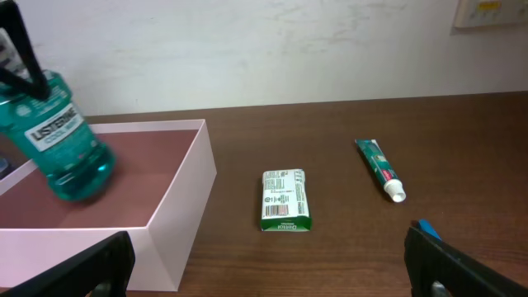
> Quick one: the teal toothpaste tube relative to the gripper fingertips, in inches, axes x right, y down, z forward?
(6.5, -1.3, 12.4)
> Where is the blue mouthwash bottle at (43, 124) located with respect to the camera? Answer as x, y, z in inches, with axes x right, y down, z forward.
(-8.5, -0.9, 10.4)
> Compute the position of the green soap packet relative to the camera in inches. Axis convention: x right, y down, z forward.
(1.0, 3.0, 11.4)
